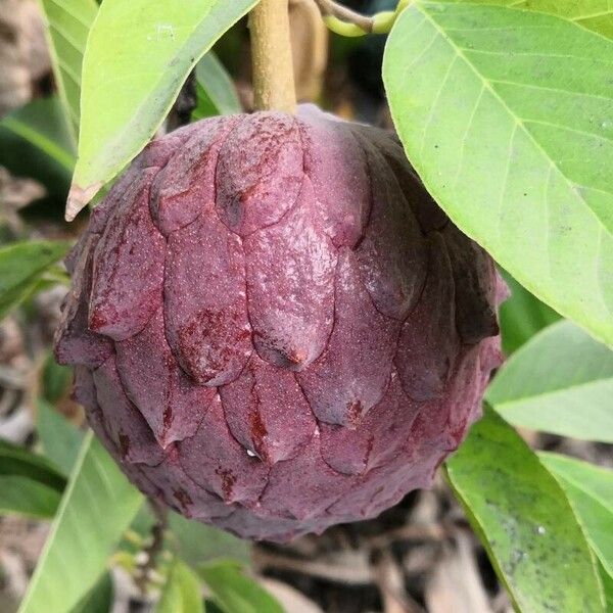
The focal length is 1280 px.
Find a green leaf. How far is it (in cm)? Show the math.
Location: (524, 521)
Endpoints: (471, 429), (573, 609)
Span in pixels = sqrt((573 - 471)^2 + (609 - 429)^2) = 207 px
Physical span: about 5.3 cm
Depth = focal length * physical span / span in pixels = 1280 * 5.3 / 207 = 32.8 cm
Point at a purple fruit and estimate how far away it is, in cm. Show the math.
Location: (279, 325)
Endpoints: (89, 227), (472, 420)
Span in pixels = sqrt((472 - 89)^2 + (420 - 227)^2) = 429 px
Physical span: about 9.3 cm
Depth = focal length * physical span / span in pixels = 1280 * 9.3 / 429 = 27.7 cm
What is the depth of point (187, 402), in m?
0.281
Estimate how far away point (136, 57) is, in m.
0.246
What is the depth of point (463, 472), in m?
0.341
